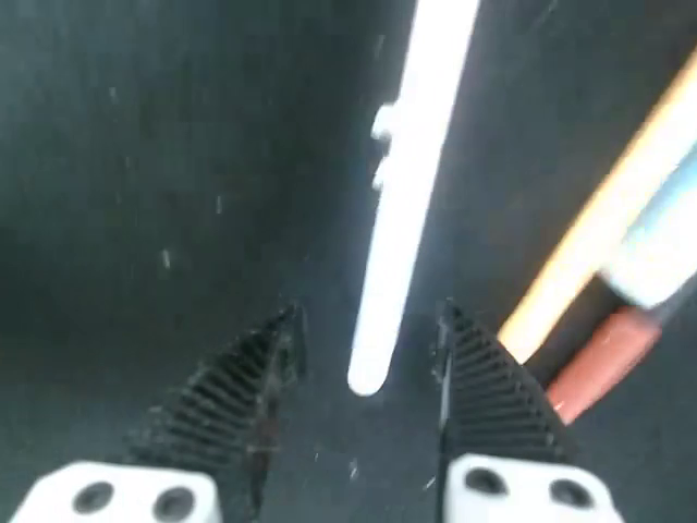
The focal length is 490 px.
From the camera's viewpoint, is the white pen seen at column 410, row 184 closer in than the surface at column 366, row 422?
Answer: yes
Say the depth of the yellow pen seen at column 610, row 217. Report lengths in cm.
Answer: 13.4cm
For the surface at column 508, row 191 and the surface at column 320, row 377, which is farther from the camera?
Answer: the surface at column 320, row 377
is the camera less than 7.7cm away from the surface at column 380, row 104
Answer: no
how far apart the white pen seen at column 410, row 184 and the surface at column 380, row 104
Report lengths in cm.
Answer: 2.3cm
